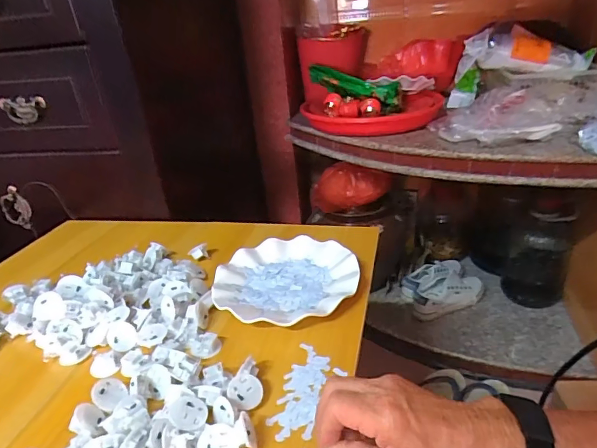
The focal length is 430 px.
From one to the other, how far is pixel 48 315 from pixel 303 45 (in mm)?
939

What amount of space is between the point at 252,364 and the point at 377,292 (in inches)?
37.26

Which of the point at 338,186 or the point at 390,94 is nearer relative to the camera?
the point at 390,94

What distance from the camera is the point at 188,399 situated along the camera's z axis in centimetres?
39.0

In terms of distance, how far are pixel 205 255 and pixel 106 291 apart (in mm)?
166

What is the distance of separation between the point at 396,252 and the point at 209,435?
3.419 ft

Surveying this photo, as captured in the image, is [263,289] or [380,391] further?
[263,289]

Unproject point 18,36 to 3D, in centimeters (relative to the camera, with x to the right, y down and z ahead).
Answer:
(-45.0, -30.1, 71.1)

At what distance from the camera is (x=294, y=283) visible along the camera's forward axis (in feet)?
1.857

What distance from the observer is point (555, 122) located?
0.835 m

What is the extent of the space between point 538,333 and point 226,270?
3.000 ft

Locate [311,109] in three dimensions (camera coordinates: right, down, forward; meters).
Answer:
(0.032, -0.282, 1.067)

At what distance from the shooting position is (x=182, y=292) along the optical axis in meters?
0.550

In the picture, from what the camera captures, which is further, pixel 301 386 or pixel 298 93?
pixel 298 93

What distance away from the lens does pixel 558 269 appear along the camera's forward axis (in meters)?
1.105

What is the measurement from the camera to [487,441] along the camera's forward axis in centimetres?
29.2

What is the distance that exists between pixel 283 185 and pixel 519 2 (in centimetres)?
85.2

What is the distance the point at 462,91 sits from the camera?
110.3 cm

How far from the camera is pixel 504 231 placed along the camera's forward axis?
4.249ft

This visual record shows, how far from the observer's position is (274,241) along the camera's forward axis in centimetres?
63.8

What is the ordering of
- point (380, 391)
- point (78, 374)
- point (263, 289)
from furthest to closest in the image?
point (263, 289), point (78, 374), point (380, 391)

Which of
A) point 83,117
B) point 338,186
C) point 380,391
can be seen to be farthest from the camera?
point 338,186

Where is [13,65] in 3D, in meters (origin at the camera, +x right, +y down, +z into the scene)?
(-0.481, -0.268, 0.750)
